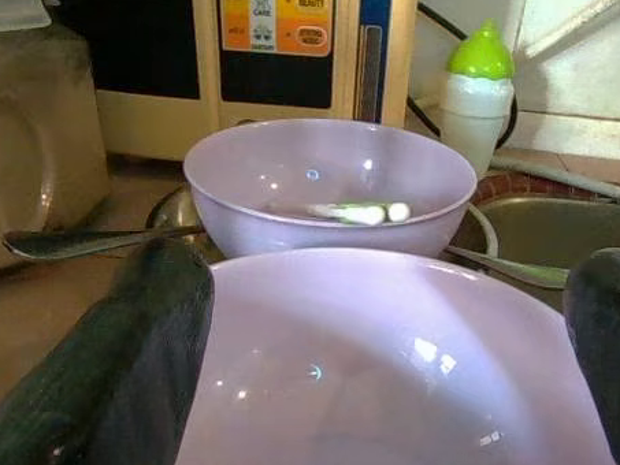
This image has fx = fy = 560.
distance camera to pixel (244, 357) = 184 millimetres
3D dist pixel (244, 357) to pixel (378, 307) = 49 millimetres
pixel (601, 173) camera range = 465 millimetres
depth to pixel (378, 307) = 193 millimetres
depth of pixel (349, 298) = 194 millimetres
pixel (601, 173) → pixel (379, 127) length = 254 millimetres
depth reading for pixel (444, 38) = 470 millimetres
